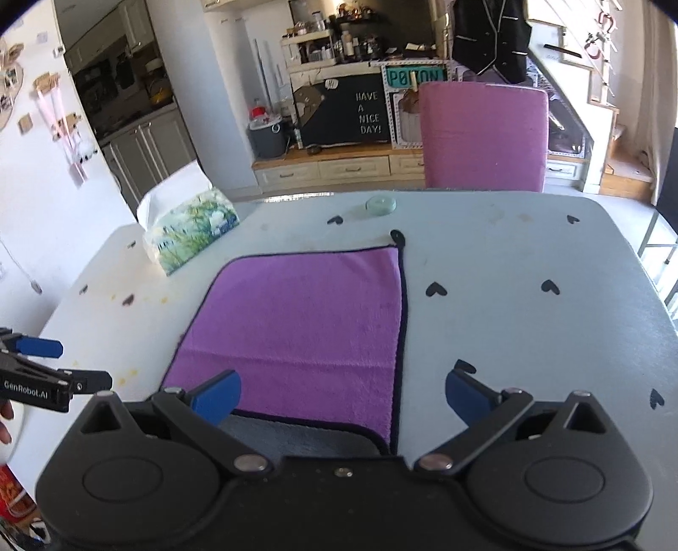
[request] Guess how far point <453, 90> is from the lens. Answer in a sentence.
[reply] That's 132.4 cm.
[request] Guess how far point <552, 309> is from the lens. Answer in a sentence.
[reply] That's 32.8 cm.
[request] Guess how far point <195, 402> is from the lens. Answer in a sentence.
[reply] That's 9.0 cm.
[request] Guess how far point <191, 328> is from the lens. Answer in a sentence.
[reply] That's 40.2 cm.
